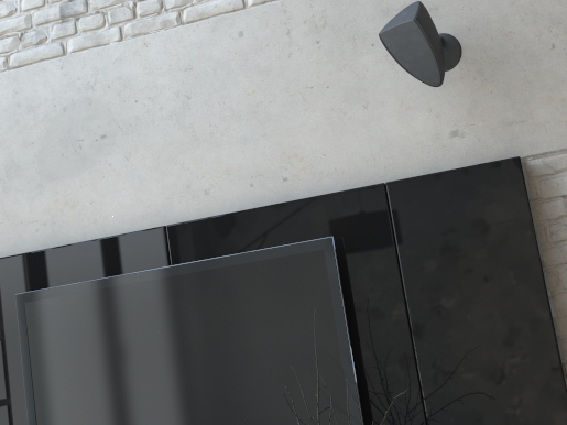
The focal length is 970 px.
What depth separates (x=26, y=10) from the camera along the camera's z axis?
13.5 feet

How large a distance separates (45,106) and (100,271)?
76 centimetres

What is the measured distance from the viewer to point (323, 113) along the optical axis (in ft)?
11.9

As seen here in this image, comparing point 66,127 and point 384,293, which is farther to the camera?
point 66,127

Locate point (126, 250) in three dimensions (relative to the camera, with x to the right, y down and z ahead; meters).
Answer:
(-0.60, 0.14, 3.80)

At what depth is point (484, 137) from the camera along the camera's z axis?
3.42m

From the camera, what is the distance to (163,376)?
366 cm

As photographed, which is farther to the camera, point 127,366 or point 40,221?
point 40,221

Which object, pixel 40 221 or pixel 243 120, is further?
pixel 40 221

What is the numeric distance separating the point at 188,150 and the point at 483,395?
1440 mm

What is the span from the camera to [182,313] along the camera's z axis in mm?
3641

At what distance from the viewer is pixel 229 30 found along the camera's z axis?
3784mm

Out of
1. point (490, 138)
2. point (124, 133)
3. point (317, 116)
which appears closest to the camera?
point (490, 138)

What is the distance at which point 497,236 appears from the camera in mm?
3313

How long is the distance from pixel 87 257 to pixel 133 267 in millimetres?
206

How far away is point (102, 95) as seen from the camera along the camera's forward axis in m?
3.97

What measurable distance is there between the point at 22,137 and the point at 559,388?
2.34 m

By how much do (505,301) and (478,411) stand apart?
377 millimetres

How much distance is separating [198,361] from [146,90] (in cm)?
109

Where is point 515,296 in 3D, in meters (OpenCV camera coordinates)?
(0.78, 0.28, 3.29)

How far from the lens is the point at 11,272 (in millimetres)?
3982

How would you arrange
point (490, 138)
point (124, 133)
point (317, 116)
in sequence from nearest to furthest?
point (490, 138)
point (317, 116)
point (124, 133)

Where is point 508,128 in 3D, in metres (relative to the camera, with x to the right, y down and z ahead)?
(0.79, -0.30, 3.40)
